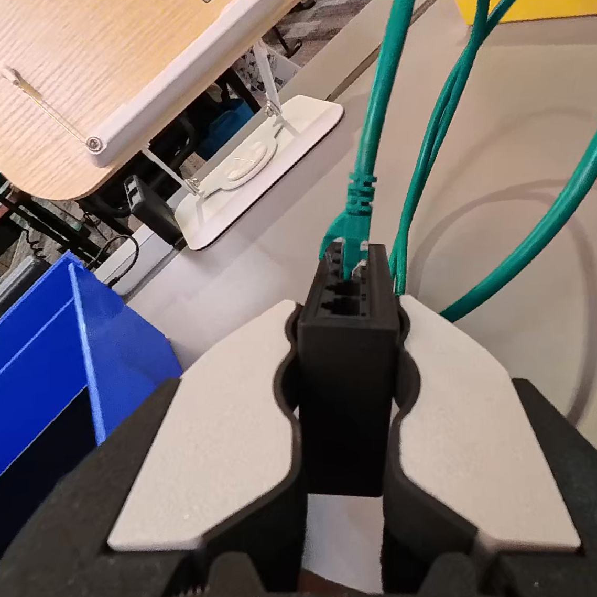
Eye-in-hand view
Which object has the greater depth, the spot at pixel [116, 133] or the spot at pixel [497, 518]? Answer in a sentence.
From the camera's viewpoint, the farther of the spot at pixel [116, 133] and the spot at pixel [497, 518] is the spot at pixel [116, 133].

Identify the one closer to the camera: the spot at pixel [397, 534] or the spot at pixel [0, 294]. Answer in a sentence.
Of the spot at pixel [397, 534] and the spot at pixel [0, 294], the one in front from the camera's view is the spot at pixel [397, 534].

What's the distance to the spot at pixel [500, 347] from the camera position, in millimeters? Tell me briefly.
The spot at pixel [500, 347] sits 192 millimetres from the camera.

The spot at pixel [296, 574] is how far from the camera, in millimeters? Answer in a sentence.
The estimated depth of the spot at pixel [296, 574] from the camera is 180 millimetres.

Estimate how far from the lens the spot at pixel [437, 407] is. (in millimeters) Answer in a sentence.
Judging by eye, the spot at pixel [437, 407] is 81 millimetres from the camera.

